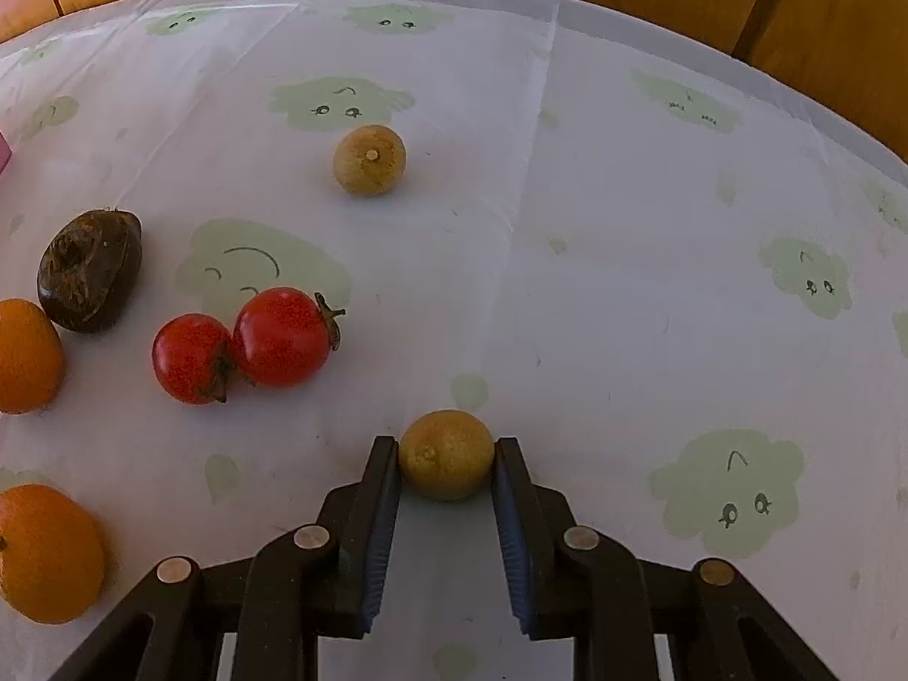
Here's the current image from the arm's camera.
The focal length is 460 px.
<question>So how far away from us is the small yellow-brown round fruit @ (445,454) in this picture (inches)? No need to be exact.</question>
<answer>4</answer>
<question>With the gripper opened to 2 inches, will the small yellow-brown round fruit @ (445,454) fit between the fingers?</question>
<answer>Yep</answer>
